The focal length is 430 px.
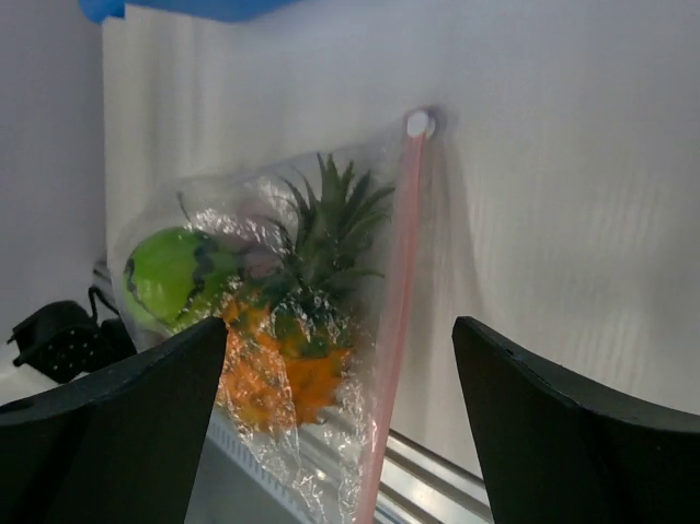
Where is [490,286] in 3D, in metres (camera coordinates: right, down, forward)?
(0.079, 0.014, 0.241)

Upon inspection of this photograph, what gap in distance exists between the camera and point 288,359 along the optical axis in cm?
25.7

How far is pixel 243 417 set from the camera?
26.6 cm

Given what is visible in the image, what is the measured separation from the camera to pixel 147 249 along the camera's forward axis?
305 mm

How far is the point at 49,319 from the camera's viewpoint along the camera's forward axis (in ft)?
1.560

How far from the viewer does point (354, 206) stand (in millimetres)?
301

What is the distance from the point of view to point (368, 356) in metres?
0.305

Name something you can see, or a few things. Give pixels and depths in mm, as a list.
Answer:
- strip (398, 283): 286 mm
- green fruit (170, 271): 290 mm
- pineapple (288, 348): 257 mm

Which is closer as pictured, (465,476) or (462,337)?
(462,337)

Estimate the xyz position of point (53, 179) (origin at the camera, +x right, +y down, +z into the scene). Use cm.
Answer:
(-50.1, -13.9, 71.7)

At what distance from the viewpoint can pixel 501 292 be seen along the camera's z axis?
9.33 inches

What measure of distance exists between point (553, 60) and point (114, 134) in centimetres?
63.9

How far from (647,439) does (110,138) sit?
2.493 ft

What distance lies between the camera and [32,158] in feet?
2.267

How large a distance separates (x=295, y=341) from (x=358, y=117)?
0.525ft

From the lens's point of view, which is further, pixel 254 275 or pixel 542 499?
pixel 254 275

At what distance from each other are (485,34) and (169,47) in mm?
406

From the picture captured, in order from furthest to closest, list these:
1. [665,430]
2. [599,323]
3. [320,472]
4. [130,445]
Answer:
[320,472] → [599,323] → [130,445] → [665,430]
